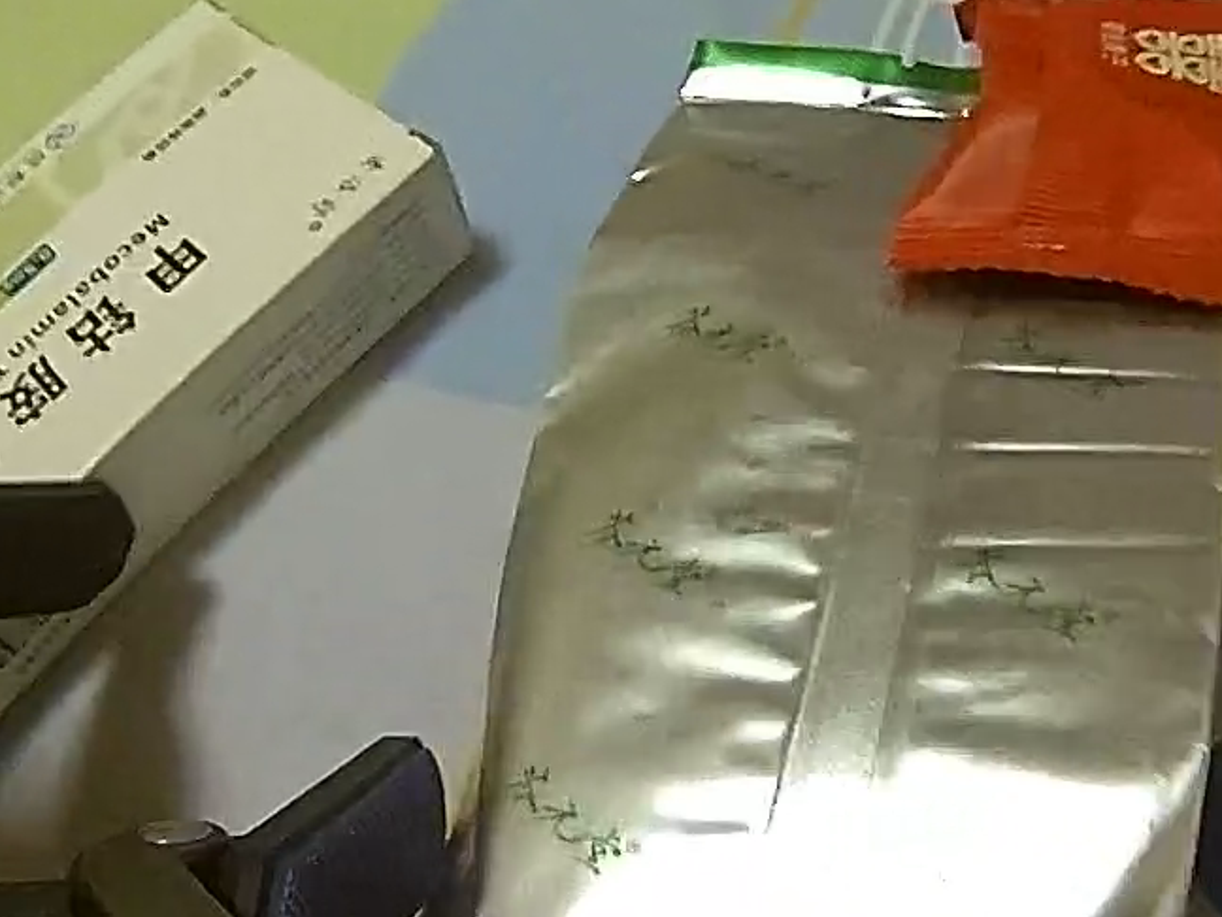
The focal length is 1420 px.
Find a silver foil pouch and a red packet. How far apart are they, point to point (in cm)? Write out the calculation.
Silver foil pouch: pixel (843, 761), depth ≈ 12.0 cm
Red packet: pixel (1106, 148), depth ≈ 14.9 cm
Offset across the image ≈ 6.6 cm
Depth offset = 14.9 − 12.0 = 2.9 cm
Total distance = √(offset across the image² + depth offset²) = √(6.6² + 2.9²) = 7.2 cm
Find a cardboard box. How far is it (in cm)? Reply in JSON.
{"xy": [215, 233], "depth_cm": 19.3}
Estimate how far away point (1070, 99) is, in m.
0.15
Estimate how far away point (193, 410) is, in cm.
18.5
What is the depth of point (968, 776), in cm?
11.9
